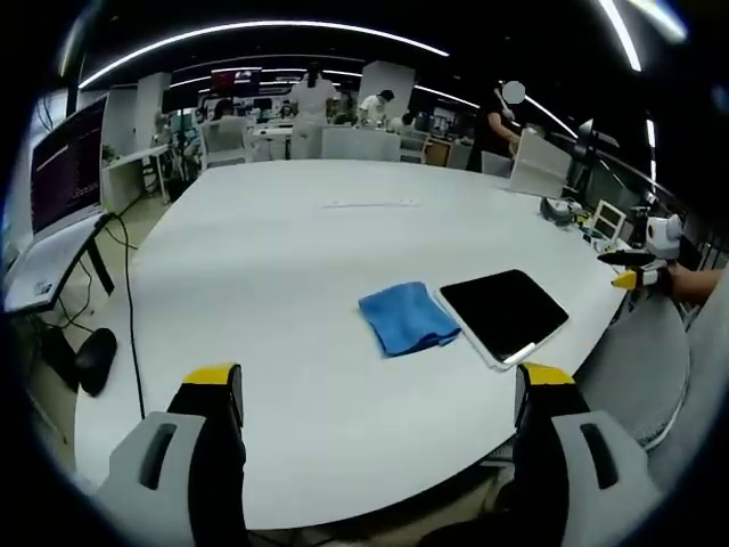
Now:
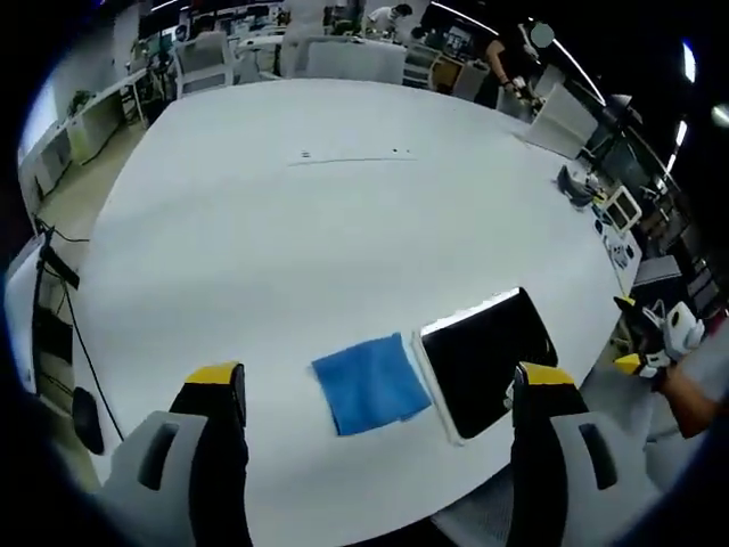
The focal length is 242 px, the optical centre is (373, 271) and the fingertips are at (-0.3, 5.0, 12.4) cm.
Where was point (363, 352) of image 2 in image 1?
[398, 291]
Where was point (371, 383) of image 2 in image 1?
[408, 313]
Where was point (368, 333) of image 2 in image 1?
[400, 286]
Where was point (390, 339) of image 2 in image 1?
[416, 283]
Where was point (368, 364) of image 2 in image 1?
[403, 299]
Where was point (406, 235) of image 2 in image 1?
[418, 242]
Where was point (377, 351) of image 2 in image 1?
[409, 294]
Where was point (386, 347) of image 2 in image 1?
[415, 288]
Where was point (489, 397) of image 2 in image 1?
[512, 332]
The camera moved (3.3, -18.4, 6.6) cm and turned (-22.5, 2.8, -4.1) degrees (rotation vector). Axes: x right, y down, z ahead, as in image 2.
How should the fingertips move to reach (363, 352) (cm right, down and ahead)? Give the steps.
Match in image 1: (398, 291)
Lens distortion: small
With the camera's turn undone = (398, 291) rotated by (22.5, -2.8, 4.1) degrees = (389, 195)
Parallax in y = 195 - 352 = -157 px
Pixels from centre = 195 - 271 = -76 px
Depth = (focal length * move down - pixels from centre * move ahead) / parallax = (242 * (-18.4) - (-76) * 6.6) / (-157) = (-4452.8 - (-501.6)) / (-157) = -3951.2 / (-157) = 25.2 cm
Right of the camera ≈ -1.0 cm
Down from the camera ≈ 8.7 cm
Offset = (right, down, depth) - fingertips = (-1.0, 8.7, 25.2) - (-0.3, 5.0, 12.4) = (-0.7, 3.7, 12.8) cm
Between the fingers? no
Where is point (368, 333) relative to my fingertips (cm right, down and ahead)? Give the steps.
Match in image 1: (400, 286)
Lens distortion: small
With the camera's turn undone = (400, 286) rotated by (22.5, -2.8, 4.1) degrees = (391, 190)
Parallax in y = 190 - 333 = -143 px
Pixels from centre = 190 - 271 = -81 px
Depth = (focal length * move down - pixels from centre * move ahead) / parallax = (242 * (-18.4) - (-81) * 6.6) / (-143) = (-4452.8 - (-534.6)) / (-143) = -3918.2 / (-143) = 27.4 cm
Right of the camera = (x - centre x) * depth / focal length = (368 - 373) * 27.4 / 242 = -0.6 cm
Down from the camera = (y - centre y) * depth / focal length = (333 - 271) * 27.4 / 242 = 7.0 cm
Offset = (right, down, depth) - fingertips = (-0.6, 7.0, 27.4) - (-0.3, 5.0, 12.4) = (-0.3, 2.0, 15.0) cm
Between the fingers? no
